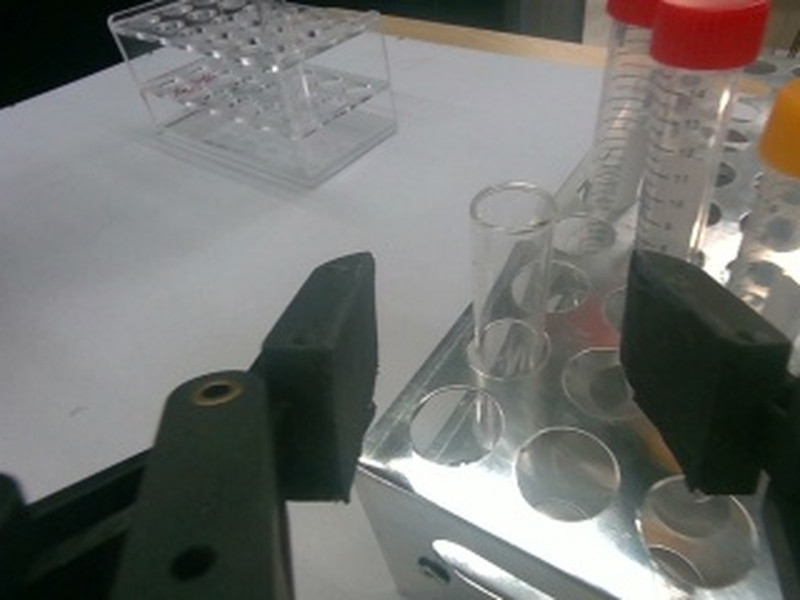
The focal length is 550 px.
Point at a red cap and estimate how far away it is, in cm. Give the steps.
Pixel: (706, 38)
Edges: (653, 35), (763, 35)
Size in pixels = 763 - 653 = 110 px
True size ≈ 2.0 cm
Distance = focal length · true size / size in pixels = 550 · 2.0 / 110 = 10.0 cm
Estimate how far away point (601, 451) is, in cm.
10.4
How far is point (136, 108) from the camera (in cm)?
41.1
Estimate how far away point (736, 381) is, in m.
0.071
